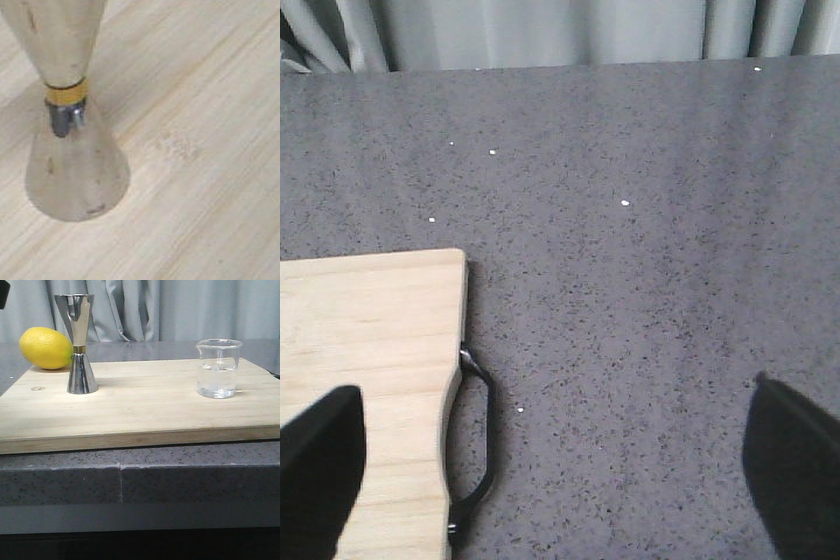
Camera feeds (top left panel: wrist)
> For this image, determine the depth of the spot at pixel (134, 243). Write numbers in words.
Twenty-six centimetres
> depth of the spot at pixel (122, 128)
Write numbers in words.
Thirty centimetres
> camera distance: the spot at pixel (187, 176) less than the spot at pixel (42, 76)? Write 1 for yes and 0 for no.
0
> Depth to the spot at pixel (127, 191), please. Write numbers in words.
Twenty-eight centimetres
